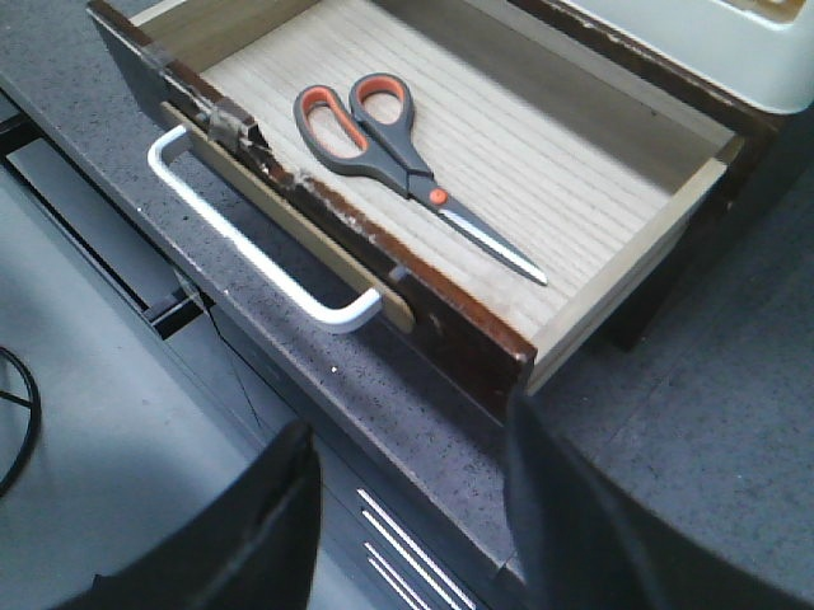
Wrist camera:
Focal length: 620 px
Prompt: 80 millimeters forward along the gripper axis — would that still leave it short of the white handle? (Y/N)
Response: Y.

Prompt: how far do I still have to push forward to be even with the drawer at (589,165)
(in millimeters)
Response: 278 millimeters.

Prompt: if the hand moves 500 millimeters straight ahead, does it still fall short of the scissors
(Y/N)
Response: N.

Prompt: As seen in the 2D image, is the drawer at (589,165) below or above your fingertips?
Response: Above.

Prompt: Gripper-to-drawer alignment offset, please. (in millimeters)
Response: Right by 106 millimeters and up by 9 millimeters.

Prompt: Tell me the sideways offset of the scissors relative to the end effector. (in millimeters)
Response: Left by 14 millimeters.

